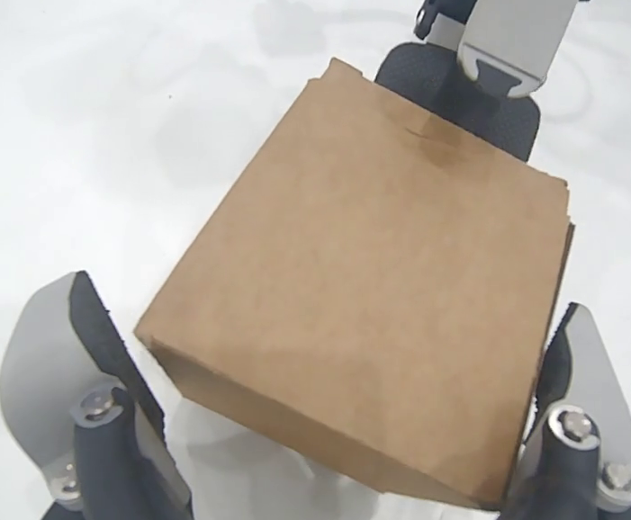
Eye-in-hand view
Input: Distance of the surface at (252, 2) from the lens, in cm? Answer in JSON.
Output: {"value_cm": 24.8}
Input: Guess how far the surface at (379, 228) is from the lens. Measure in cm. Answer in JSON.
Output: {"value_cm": 10.1}
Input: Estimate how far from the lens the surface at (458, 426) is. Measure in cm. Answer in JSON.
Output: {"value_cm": 8.5}
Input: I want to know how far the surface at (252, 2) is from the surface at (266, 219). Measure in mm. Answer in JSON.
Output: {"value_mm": 203}
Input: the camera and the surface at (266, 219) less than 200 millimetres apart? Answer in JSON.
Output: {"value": true}
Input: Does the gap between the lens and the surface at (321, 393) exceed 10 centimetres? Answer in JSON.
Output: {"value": false}
